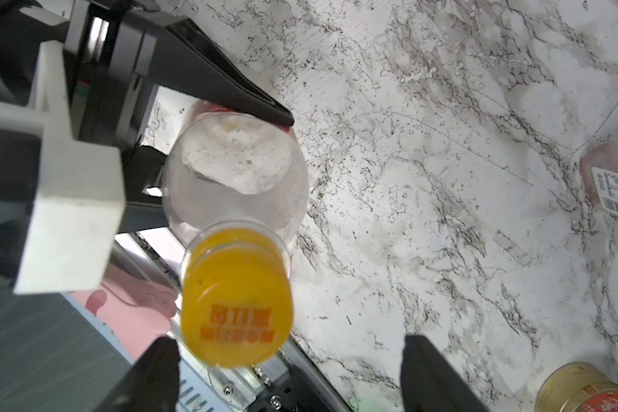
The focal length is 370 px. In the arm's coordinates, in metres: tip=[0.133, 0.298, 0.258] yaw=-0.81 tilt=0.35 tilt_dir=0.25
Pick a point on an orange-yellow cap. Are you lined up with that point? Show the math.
Orange-yellow cap: pixel (237, 300)
Spot straight below the gripper: (294, 347)
Error right in the picture ≈ -0.015 m
Error up in the picture ≈ 0.013 m
Picture right, in the arm's axes = (cos(yaw), sin(yaw)) = (cos(-0.81), sin(-0.81)) = (0.689, -0.724)
Picture up, in the arm's axes = (-sin(yaw), cos(yaw)) = (0.724, 0.689)
Move = error right · picture right + error up · picture up = -0.015 · (0.689, -0.724) + 0.013 · (0.724, 0.689) = (-0.001, 0.020) m
Target = tip + move = (0.133, 0.298) + (-0.001, 0.020) = (0.132, 0.318) m
Length of the move = √((-0.001)² + 0.020²) = 0.02002 m
Lined up (within 0.02 m)? 0.02002 ≥ 0.02, so no
